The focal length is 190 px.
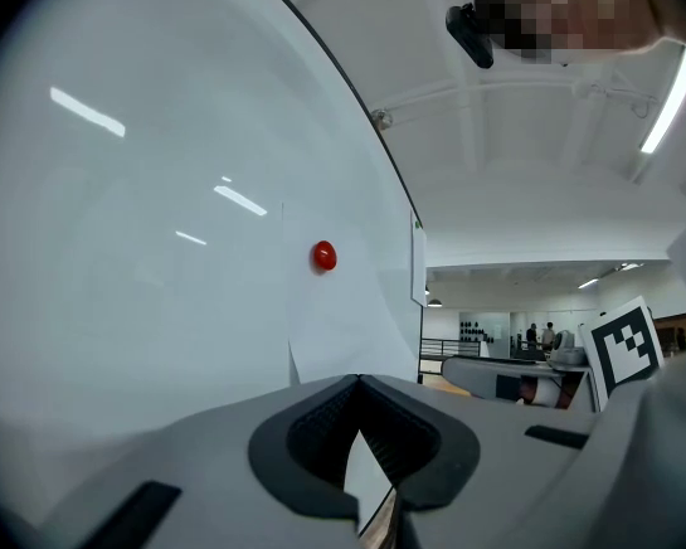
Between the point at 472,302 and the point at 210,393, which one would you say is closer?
the point at 210,393

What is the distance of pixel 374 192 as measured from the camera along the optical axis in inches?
12.61

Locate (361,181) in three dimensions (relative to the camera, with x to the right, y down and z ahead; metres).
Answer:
(0.027, -0.144, 0.279)

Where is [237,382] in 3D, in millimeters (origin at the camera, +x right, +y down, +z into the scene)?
(-70, 69, 107)

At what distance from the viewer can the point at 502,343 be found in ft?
13.213

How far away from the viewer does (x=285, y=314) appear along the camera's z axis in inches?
5.81

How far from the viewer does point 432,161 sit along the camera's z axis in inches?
77.47

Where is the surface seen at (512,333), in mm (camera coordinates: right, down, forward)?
(4655, 1611, 3909)

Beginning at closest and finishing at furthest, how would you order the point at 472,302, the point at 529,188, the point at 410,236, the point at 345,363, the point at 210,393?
the point at 210,393, the point at 345,363, the point at 410,236, the point at 529,188, the point at 472,302

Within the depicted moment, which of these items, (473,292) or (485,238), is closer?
(485,238)

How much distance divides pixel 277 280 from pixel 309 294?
0.036 m

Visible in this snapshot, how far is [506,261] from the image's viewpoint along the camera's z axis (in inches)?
78.53

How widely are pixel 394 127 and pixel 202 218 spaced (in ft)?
6.953

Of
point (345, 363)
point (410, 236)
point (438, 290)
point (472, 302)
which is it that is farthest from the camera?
point (438, 290)

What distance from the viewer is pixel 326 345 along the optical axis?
186 millimetres

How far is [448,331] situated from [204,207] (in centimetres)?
619.4

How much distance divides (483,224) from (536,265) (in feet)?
3.172

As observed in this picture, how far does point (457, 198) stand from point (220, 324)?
2.977 metres

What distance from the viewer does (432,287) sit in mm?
5242

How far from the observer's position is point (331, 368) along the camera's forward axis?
0.188 m

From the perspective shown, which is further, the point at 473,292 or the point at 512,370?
the point at 473,292

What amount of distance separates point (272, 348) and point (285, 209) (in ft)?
0.363

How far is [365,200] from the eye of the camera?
0.937ft
